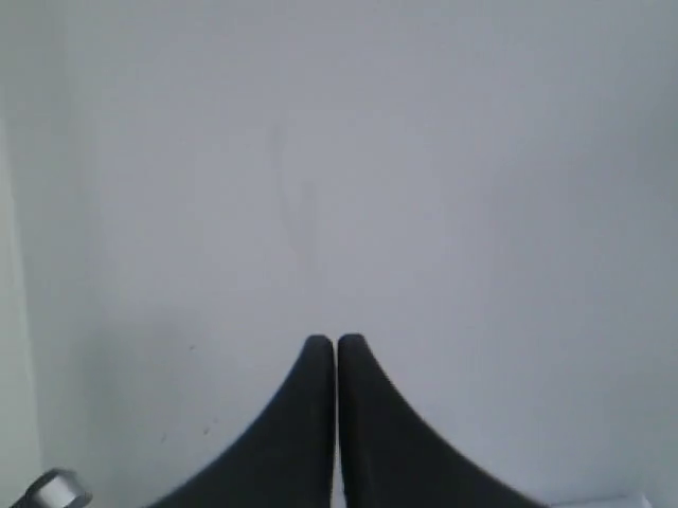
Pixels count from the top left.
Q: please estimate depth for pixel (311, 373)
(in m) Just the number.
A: 0.096
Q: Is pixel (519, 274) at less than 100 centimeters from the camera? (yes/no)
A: yes
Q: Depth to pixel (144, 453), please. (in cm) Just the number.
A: 71.1
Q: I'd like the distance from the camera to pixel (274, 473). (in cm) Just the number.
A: 6.5
